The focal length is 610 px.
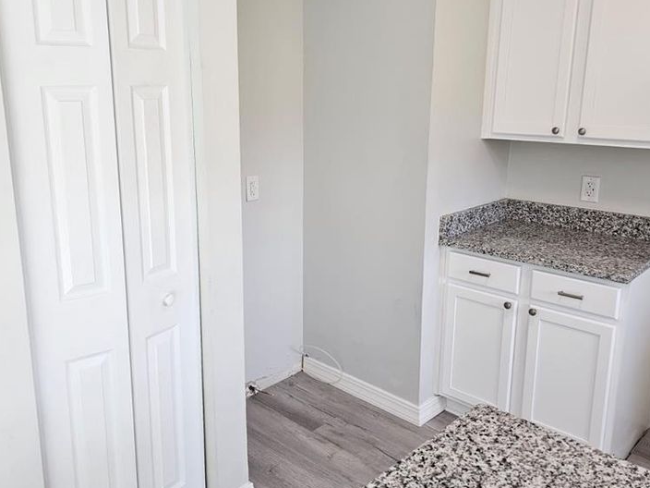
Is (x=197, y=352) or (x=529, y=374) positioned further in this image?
(x=529, y=374)

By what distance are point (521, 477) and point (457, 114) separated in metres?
1.99

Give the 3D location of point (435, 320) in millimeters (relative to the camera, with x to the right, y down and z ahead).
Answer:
(520, 360, 2924)

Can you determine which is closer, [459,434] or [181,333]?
[459,434]

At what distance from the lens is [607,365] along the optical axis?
245 centimetres

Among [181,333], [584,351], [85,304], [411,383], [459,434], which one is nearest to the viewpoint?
[459,434]

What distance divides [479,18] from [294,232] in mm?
1372

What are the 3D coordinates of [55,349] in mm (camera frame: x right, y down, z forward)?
(-747, 293, 1655)

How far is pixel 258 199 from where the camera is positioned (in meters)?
2.98

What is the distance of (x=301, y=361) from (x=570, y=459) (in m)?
2.43

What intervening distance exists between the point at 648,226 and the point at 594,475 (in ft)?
6.74

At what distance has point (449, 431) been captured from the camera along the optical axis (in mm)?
1174

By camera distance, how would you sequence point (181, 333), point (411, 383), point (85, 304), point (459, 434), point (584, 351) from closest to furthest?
point (459, 434) < point (85, 304) < point (181, 333) < point (584, 351) < point (411, 383)

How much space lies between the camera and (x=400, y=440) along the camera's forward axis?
2824 mm

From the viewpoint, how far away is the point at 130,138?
1699 millimetres

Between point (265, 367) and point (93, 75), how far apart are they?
2.00 metres

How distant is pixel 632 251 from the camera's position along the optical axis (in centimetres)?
263

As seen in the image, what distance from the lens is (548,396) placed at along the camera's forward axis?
2643 mm

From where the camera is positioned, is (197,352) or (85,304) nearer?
(85,304)

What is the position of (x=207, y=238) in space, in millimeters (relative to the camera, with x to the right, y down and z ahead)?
(-384, -17, 1957)

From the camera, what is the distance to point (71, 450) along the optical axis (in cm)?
174

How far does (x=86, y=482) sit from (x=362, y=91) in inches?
77.7

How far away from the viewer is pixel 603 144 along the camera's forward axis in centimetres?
259
